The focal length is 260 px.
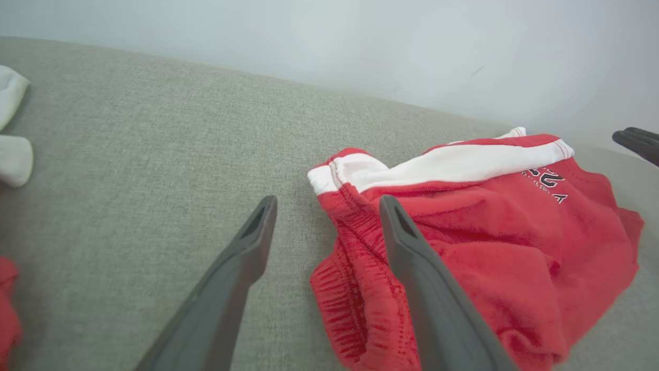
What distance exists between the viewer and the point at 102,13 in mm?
286

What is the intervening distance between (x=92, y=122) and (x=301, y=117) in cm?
12.6

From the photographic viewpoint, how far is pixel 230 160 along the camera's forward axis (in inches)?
5.89

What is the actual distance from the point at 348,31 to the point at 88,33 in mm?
329

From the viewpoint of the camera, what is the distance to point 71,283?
9.7 cm

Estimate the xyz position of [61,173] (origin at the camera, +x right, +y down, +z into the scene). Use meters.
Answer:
(-0.132, -0.006, 0.121)

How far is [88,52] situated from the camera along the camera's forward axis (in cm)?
18.1

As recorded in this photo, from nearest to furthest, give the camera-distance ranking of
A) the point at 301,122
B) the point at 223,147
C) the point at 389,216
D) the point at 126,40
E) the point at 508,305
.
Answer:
the point at 389,216
the point at 508,305
the point at 223,147
the point at 301,122
the point at 126,40

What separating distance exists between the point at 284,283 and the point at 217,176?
68 mm

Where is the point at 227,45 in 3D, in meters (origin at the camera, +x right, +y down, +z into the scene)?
(-0.134, -0.184, 0.333)

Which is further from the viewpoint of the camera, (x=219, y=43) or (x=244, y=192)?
(x=219, y=43)

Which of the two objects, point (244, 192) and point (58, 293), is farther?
point (244, 192)

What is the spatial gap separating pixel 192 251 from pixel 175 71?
0.147m

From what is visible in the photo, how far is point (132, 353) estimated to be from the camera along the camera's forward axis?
0.300ft

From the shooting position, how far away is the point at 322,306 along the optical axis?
115 millimetres

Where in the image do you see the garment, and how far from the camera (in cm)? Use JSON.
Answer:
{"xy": [490, 231], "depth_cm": 14.1}

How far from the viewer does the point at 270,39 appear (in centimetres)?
33.1

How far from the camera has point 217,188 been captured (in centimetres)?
13.7
